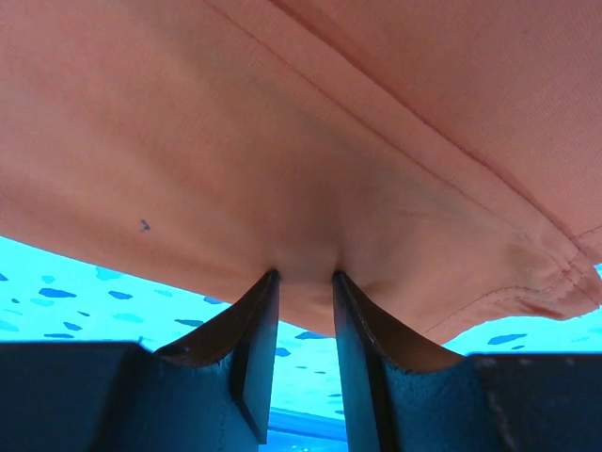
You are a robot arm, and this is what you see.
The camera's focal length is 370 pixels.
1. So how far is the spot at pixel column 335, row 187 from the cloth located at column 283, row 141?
~2.1 cm.
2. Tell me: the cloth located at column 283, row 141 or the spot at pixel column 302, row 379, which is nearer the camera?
The cloth located at column 283, row 141.
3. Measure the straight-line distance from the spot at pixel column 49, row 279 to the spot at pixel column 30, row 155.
~7.7 cm.
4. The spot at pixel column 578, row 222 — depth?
~11.9 cm.
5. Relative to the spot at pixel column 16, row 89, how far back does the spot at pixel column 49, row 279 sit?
~6.9 cm.
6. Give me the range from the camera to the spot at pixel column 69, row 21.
~7.6 cm.
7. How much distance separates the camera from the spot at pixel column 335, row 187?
~11.0 cm.
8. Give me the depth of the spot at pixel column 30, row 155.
~10.2 cm.
